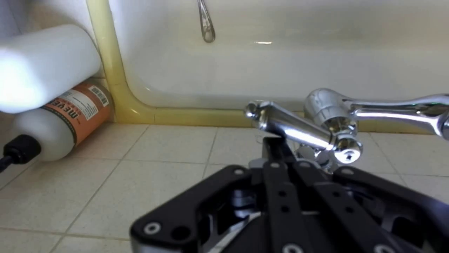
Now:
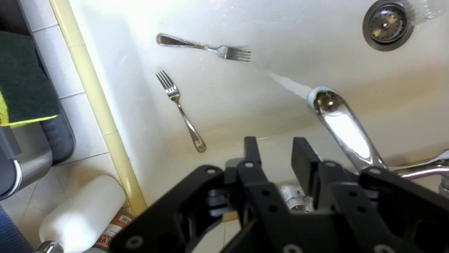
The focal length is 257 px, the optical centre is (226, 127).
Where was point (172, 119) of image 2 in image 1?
out of view
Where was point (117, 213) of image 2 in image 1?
[86, 80]
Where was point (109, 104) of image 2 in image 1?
out of view
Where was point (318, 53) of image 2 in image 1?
out of view
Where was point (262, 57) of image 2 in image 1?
out of view
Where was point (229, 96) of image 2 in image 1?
out of view
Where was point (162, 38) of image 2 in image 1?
out of view
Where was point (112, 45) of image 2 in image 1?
out of view
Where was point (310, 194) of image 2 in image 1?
on the gripper
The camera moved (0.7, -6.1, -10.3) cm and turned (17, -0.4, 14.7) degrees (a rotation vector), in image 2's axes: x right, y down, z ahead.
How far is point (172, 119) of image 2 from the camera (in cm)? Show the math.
In image 1: out of view, so can't triangulate
Estimated depth ~ 61.7 cm
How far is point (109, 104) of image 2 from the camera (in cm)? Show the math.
In image 1: out of view, so can't triangulate
Estimated depth ~ 45.9 cm
